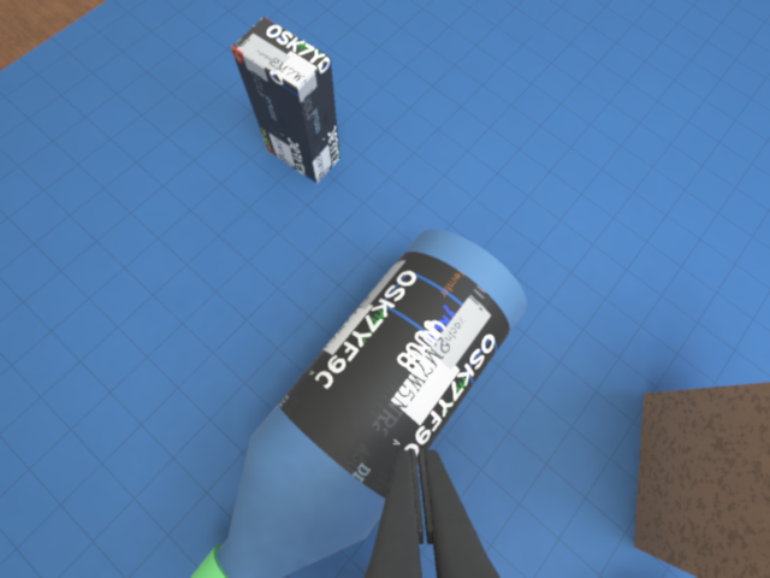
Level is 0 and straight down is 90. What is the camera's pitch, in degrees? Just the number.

73

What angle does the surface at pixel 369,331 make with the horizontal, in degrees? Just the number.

34

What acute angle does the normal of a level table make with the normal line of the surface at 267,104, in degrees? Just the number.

90

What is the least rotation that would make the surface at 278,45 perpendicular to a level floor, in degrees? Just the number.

90

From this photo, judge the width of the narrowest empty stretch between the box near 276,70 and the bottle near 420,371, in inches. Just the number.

3.0

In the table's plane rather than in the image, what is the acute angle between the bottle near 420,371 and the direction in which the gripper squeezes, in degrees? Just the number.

51

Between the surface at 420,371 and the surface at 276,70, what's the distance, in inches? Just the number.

5.8

